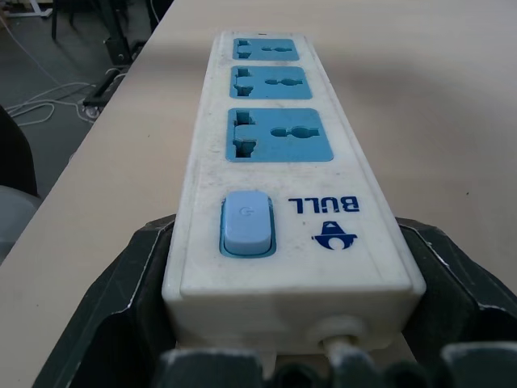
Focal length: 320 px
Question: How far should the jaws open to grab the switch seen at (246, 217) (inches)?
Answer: Approx. 0.4in.

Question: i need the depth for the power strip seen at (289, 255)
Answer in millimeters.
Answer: Approx. 66mm.

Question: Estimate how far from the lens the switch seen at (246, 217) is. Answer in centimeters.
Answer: Approx. 6.9cm.

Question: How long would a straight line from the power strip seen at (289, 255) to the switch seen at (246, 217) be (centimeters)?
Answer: Approx. 1.2cm.

